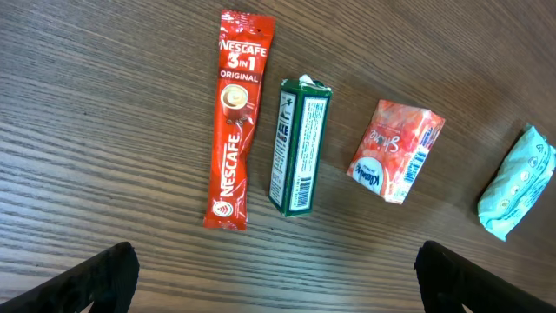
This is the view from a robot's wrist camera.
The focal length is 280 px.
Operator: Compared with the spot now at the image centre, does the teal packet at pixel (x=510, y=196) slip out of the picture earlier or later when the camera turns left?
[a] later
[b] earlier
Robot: b
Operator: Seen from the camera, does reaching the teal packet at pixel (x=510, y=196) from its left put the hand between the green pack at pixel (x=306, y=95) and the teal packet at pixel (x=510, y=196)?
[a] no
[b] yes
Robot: b
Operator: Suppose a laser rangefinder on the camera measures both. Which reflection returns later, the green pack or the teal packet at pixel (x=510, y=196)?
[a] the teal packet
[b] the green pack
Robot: a
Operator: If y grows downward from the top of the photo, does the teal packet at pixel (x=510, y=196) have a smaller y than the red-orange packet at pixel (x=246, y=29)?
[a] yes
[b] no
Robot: b
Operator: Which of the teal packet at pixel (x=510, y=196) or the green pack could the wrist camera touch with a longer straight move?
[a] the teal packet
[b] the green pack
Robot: a
